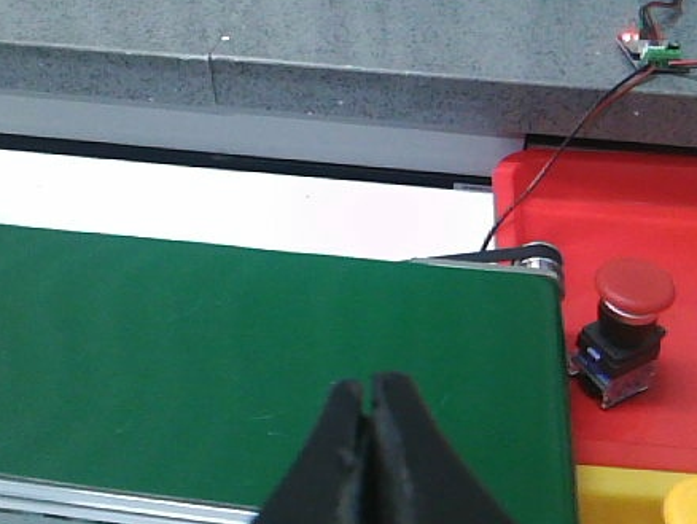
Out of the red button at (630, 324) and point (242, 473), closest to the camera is point (242, 473).
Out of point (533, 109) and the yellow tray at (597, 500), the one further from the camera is point (533, 109).
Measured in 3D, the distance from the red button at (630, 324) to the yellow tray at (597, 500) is 9 centimeters.
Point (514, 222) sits 50 centimeters from the camera.
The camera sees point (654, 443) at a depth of 40 centimeters.
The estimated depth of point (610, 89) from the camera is 49 centimeters.
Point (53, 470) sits 32 centimeters from the camera.
